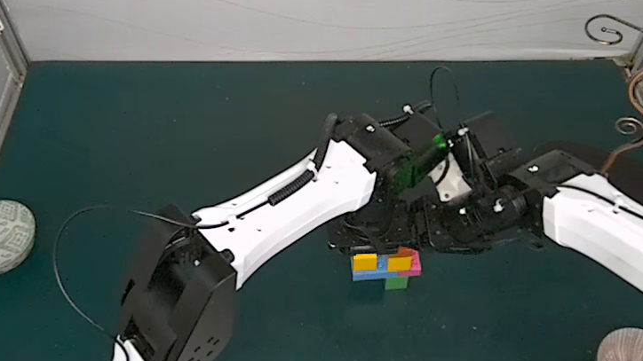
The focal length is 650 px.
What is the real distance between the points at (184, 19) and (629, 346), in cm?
88.9
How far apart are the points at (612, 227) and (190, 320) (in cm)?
36.7
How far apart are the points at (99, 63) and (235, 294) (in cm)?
87.1
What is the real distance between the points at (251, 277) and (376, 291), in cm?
41.2
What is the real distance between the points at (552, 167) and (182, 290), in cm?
37.5
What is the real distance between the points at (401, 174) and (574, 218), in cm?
16.3
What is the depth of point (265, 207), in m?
0.564
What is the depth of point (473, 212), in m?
0.737
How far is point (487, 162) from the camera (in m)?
0.694
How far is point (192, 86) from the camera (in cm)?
120.3
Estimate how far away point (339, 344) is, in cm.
88.6
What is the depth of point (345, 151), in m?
0.635
